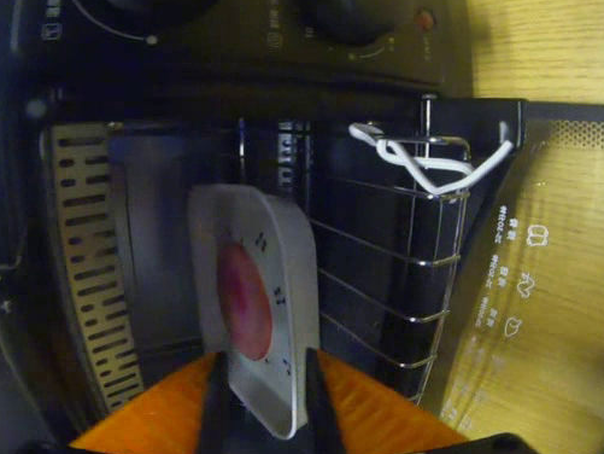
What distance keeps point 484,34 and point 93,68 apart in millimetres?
148

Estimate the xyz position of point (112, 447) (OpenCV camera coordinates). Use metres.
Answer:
(-0.045, 0.065, 0.072)

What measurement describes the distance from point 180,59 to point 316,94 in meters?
0.047

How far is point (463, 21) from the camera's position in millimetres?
137

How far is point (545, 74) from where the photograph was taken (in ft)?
0.376

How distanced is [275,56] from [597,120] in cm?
11.3

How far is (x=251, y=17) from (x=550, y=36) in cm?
11.3

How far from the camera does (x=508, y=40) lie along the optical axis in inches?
4.85

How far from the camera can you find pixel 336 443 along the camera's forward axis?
8.2 cm

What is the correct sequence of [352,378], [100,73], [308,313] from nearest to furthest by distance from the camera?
[100,73], [352,378], [308,313]

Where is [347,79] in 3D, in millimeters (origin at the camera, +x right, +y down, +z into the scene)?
(16, -54, 117)

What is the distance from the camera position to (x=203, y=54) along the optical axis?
0.089 meters

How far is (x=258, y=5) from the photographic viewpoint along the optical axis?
91 millimetres

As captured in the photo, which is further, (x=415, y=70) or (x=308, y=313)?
(x=308, y=313)

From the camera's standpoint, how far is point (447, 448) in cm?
6.9

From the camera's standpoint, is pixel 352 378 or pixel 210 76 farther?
pixel 352 378

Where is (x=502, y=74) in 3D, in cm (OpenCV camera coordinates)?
(8.2, -6.7, 12.9)

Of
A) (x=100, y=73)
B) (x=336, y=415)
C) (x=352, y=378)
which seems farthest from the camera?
(x=352, y=378)

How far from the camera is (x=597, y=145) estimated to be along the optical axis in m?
0.104

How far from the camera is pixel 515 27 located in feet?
0.389

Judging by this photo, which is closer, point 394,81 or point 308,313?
point 394,81

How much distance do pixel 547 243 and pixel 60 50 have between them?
0.553 feet

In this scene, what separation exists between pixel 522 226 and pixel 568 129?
0.046 m
